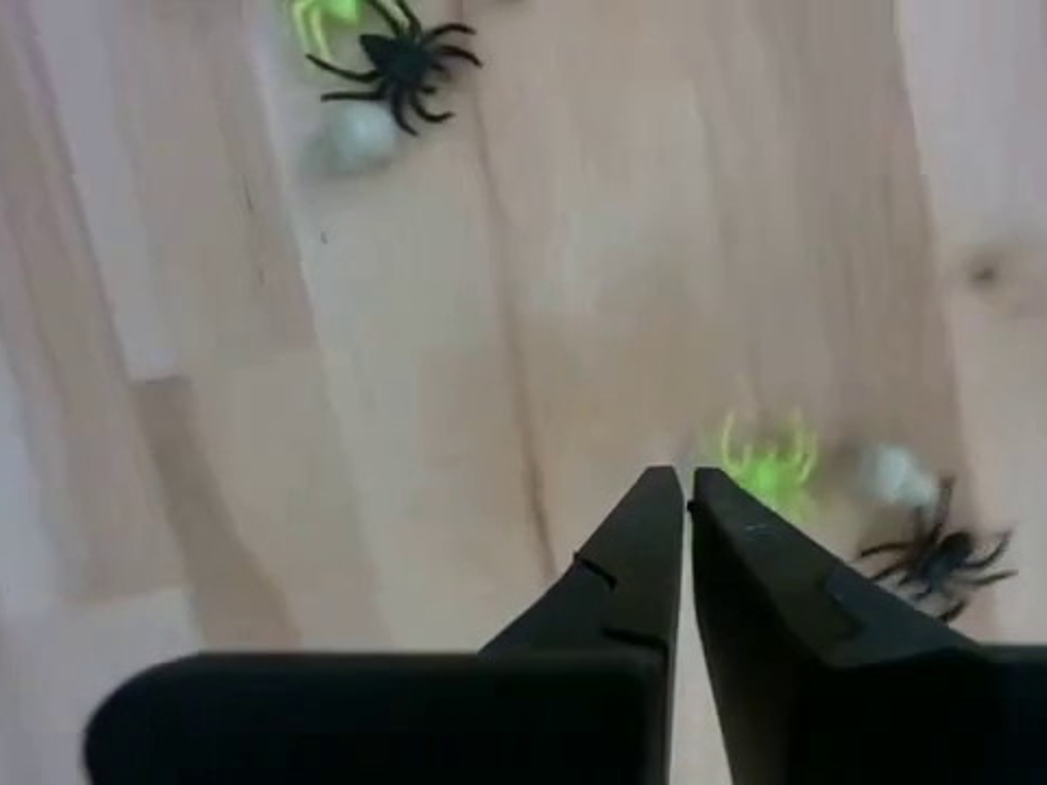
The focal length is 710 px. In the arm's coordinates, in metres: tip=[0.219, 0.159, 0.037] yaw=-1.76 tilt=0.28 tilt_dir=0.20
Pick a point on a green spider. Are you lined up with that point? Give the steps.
Green spider: at (773, 476)
Spot straight below the gripper: (700, 455)
Offset right in the picture: about 0.015 m
Offset up in the picture: about -0.004 m
Picture right, in the arm's axes = (cos(yaw), sin(yaw)) = (cos(-1.76), sin(-1.76)) = (-0.188, -0.982)
Picture up, in the arm's axes = (-sin(yaw), cos(yaw)) = (0.982, -0.188)
Move = offset right * picture right + offset up * picture up = 0.015 * (-0.188, -0.982) + (-0.004) * (0.982, -0.188) = (-0.007, -0.014) m
Goal = tip + move = (0.219, 0.159) + (-0.007, -0.014) = (0.212, 0.145) m
Distance to move = sqrt((-0.007)^2 + (-0.014)^2) = 0.016 m
Lined up (within 0.02 m)? 0.016 < 0.02, so yes
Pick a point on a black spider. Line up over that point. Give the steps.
Black spider: at (408, 55)
Spot straight below the gripper: (700, 455)
Offset right in the picture: about -0.061 m
Offset up in the picture: about 0.084 m
Picture right, in the arm's axes = (cos(yaw), sin(yaw)) = (cos(-1.76), sin(-1.76)) = (-0.188, -0.982)
Picture up, in the arm's axes = (-sin(yaw), cos(yaw)) = (0.982, -0.188)
Move = offset right * picture right + offset up * picture up = -0.061 * (-0.188, -0.982) + 0.084 * (0.982, -0.188) = (0.094, 0.044) m
Goal = tip + move = (0.219, 0.159) + (0.094, 0.044) = (0.313, 0.203) m
Distance to move = sqrt(0.094^2 + 0.044^2) = 0.104 m
Lined up before the move (within 0.02 m)? 0.104 >= 0.02, so no
